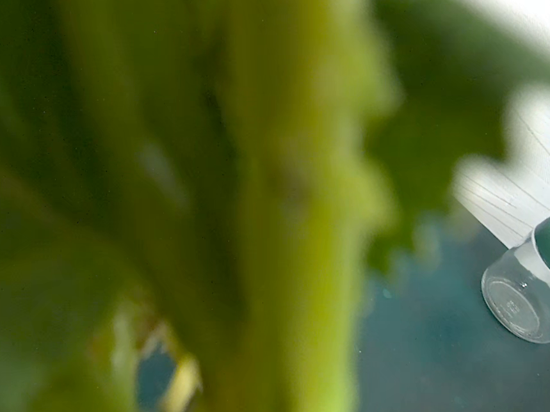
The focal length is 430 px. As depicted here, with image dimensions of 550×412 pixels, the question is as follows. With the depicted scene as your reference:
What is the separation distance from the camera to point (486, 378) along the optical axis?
1.546ft

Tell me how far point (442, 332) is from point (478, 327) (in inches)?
1.92

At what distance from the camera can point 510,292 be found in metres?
0.489

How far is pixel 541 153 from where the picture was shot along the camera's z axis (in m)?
0.574

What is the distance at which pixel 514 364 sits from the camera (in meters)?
0.494

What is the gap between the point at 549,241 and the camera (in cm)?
45.4

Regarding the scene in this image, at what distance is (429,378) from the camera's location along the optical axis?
0.447 metres

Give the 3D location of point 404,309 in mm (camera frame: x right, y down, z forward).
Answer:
(127, 95, 483)

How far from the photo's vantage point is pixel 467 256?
22.41 inches

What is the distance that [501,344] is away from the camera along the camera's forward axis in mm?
503

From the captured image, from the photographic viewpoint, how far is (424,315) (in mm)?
489

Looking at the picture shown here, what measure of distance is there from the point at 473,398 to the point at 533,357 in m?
0.102

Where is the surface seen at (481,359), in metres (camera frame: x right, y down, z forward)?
(0.197, 0.136, 0.483)

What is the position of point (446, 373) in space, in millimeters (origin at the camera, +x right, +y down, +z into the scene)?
(155, 142, 458)
